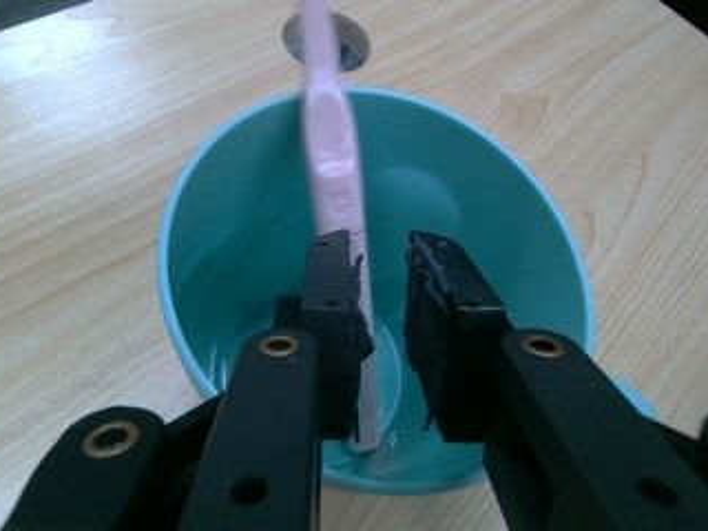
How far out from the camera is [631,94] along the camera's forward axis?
1.027 feet

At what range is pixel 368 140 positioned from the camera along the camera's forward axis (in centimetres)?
12.9

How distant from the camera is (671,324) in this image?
0.235m

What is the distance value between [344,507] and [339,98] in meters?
0.134

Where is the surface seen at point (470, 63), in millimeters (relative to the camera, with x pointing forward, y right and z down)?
(290, 69, -121)

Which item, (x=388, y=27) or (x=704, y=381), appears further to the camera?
(x=388, y=27)

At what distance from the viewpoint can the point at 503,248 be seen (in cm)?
12.6

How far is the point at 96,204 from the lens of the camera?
0.194 metres

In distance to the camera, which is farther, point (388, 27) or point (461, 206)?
point (388, 27)

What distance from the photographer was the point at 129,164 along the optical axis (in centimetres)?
20.6

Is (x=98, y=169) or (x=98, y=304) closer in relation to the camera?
(x=98, y=304)

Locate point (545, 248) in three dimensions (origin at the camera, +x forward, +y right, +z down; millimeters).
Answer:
(115, 45, -4)

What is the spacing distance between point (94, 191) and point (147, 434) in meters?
0.168

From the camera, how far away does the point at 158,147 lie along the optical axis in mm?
213

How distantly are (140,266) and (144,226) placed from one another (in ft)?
0.061

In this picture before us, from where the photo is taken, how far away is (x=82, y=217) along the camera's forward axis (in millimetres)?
190

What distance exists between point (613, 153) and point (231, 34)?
0.226 m
